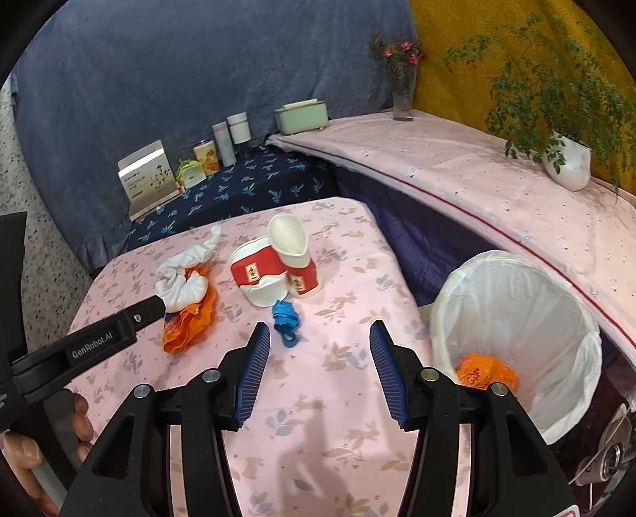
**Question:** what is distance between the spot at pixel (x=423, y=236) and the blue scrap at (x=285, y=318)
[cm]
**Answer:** 54.4 centimetres.

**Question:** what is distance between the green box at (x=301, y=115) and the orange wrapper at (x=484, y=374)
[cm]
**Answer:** 96.1 centimetres.

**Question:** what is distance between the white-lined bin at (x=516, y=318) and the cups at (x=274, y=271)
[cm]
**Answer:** 39.1 centimetres.

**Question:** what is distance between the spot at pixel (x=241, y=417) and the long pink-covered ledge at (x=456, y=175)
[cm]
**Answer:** 53.7 centimetres.

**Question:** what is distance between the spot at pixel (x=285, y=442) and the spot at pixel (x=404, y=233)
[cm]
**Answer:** 68.1 centimetres.

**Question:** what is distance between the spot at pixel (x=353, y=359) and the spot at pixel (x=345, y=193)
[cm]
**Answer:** 74.3 centimetres.

